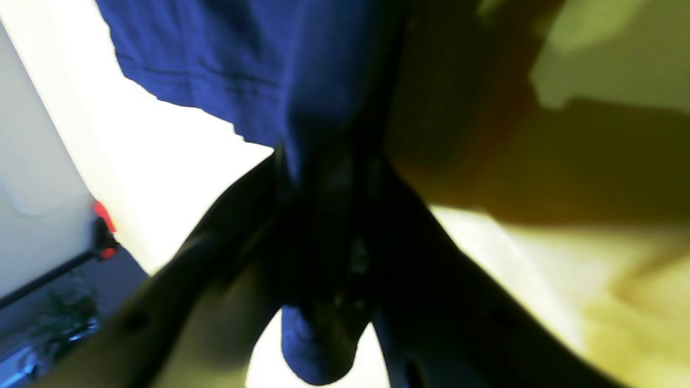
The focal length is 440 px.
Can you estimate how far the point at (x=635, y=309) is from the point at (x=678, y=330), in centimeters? 1.0 centimeters
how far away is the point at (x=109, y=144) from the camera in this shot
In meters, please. 0.490 meters
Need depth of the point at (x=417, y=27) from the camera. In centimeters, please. 12.7 centimeters
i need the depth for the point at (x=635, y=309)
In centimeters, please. 12.6 centimeters
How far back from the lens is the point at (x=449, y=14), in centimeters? 11.9 centimeters
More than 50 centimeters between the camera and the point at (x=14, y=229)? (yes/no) yes
